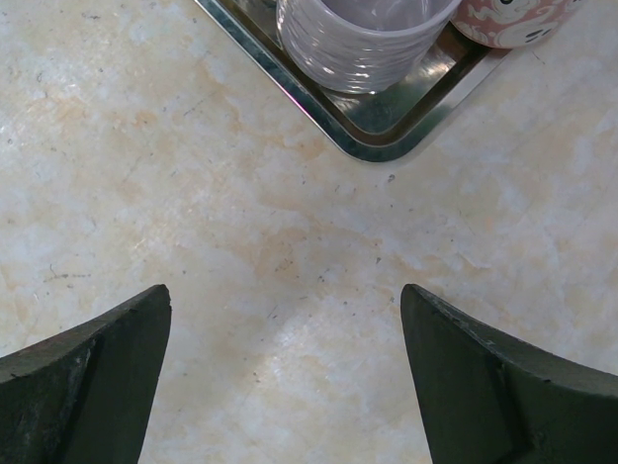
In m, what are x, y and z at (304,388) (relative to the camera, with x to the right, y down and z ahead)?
(-0.004, 0.111, 0.302)

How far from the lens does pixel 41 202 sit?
28.0cm

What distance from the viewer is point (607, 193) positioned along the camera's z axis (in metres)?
0.305

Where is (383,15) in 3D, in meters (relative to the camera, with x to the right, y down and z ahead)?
(0.048, -0.140, 0.278)

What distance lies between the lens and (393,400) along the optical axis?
12.10 inches

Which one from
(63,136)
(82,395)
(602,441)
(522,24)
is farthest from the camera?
(63,136)

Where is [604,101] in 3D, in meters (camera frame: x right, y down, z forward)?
(0.204, -0.090, 0.299)

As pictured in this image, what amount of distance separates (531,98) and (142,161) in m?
0.268

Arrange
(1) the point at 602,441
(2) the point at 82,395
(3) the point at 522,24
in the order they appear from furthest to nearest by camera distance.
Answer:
(3) the point at 522,24 > (2) the point at 82,395 > (1) the point at 602,441

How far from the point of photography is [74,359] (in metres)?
0.081

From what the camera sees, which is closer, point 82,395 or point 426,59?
point 82,395

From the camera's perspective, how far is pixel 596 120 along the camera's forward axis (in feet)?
0.984

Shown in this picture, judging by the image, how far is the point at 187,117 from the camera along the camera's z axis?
0.926 feet

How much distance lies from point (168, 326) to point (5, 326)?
220 millimetres

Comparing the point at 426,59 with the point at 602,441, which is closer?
the point at 602,441

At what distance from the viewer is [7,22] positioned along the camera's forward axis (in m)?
0.270

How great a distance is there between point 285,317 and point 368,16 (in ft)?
0.681

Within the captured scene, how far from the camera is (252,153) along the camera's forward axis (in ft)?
0.942

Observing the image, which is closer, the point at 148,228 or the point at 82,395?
the point at 82,395

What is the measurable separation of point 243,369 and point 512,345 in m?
0.234

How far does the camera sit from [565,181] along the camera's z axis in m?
0.302

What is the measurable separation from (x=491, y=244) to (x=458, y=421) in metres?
0.226

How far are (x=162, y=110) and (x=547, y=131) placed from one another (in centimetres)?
26.3
